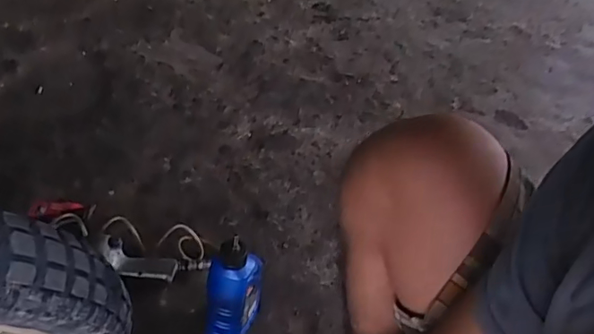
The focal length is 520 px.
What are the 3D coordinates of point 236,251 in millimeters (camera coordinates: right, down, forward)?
(-87, 120, 735)

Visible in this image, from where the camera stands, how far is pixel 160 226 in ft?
3.57

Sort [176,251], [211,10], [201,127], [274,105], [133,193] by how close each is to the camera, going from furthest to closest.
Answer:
[211,10]
[274,105]
[201,127]
[133,193]
[176,251]

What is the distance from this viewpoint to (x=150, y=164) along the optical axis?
1.23m

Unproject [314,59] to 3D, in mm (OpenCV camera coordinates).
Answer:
(59, -359, 1752)

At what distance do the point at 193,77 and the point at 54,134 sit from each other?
0.46 meters

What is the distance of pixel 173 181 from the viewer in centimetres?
118.6

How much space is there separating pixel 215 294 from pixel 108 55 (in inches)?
45.10

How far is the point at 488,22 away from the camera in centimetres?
223.6

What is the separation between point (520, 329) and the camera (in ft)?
1.01

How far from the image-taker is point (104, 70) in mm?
1564

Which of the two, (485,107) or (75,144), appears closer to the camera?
(75,144)

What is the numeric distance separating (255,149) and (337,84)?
46.8 cm

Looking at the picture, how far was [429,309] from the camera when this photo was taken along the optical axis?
16.13 inches

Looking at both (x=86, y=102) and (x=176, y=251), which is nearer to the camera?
(x=176, y=251)

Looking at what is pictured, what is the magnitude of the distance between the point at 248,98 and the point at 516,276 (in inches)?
49.99

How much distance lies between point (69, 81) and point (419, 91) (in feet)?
3.54

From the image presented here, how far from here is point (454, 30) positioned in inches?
83.01

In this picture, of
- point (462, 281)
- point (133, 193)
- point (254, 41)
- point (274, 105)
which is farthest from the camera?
point (254, 41)

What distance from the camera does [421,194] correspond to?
400 millimetres

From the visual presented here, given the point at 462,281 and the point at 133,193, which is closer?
the point at 462,281

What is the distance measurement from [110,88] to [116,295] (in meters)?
1.12

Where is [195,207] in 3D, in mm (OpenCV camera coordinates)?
(-216, 86, 1097)
